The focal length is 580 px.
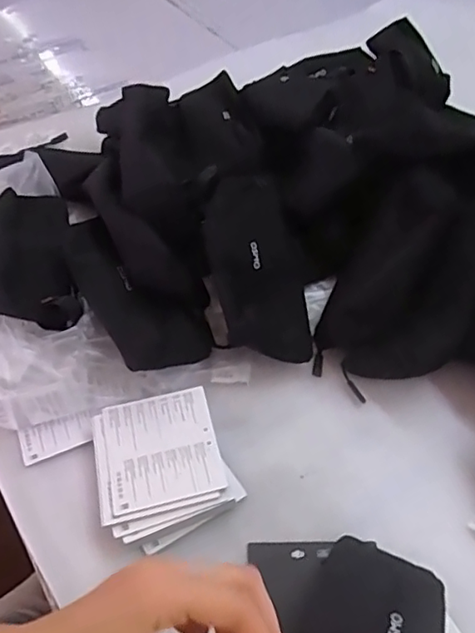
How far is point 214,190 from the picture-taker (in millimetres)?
574

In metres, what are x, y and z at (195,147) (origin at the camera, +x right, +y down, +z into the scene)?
(-0.047, -0.192, 0.653)

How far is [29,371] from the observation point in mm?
505

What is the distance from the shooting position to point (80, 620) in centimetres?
25.1

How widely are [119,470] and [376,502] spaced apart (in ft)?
0.685

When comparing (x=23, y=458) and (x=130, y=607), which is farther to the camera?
(x=23, y=458)

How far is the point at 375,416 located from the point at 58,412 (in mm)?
281

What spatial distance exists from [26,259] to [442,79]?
0.576 m

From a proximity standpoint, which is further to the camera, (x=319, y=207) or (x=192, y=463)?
(x=319, y=207)

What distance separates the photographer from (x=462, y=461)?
1.575 feet

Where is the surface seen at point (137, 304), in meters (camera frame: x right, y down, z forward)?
(-0.092, -0.011, 0.532)

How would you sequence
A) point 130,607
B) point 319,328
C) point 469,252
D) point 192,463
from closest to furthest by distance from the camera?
point 130,607
point 192,463
point 469,252
point 319,328

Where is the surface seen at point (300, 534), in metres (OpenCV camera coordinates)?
(0.050, 0.171, 0.452)

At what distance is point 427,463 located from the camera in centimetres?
48.0

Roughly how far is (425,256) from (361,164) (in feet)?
0.421

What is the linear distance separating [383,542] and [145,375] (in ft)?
0.809

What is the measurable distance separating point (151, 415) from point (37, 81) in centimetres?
68.1

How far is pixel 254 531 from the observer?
45.3cm

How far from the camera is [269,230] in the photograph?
551 mm

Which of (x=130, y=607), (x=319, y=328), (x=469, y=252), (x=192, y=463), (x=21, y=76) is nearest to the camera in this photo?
(x=130, y=607)

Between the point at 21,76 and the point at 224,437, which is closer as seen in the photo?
the point at 224,437

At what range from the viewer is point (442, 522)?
451mm

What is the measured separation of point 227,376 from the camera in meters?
0.535
